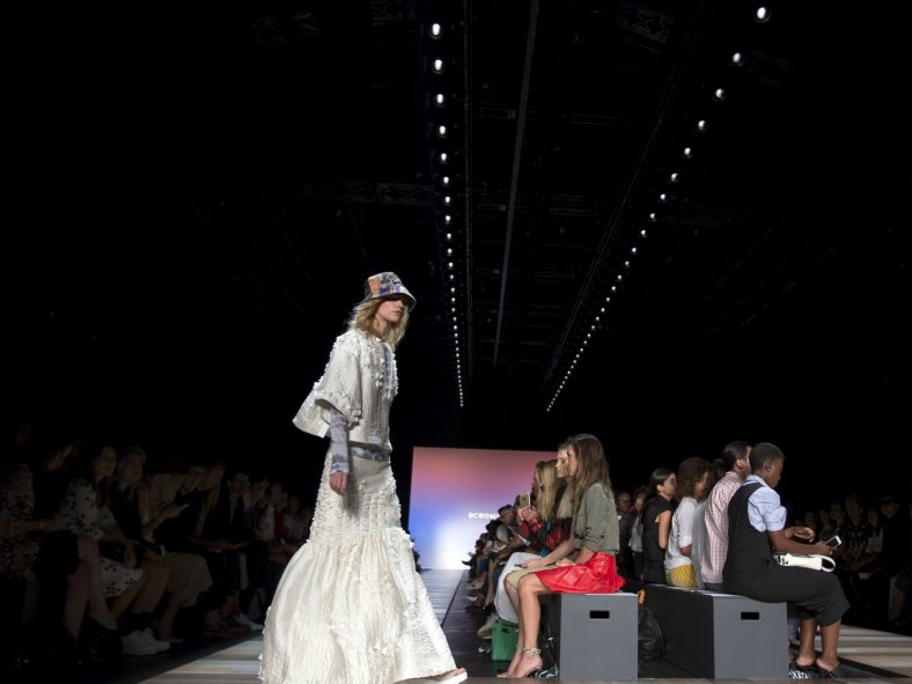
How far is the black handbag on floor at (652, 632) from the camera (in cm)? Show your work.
Opposite edges: (647, 606), (646, 660)
True span ≈ 27.4 cm
Span in pixels = √((647 − 646)² + (660 − 606)²) = 54 px
Focal length ≈ 890 px
Depth = focal length × true span ÷ span in pixels = 890 × 27.4 ÷ 54 = 451.6 cm
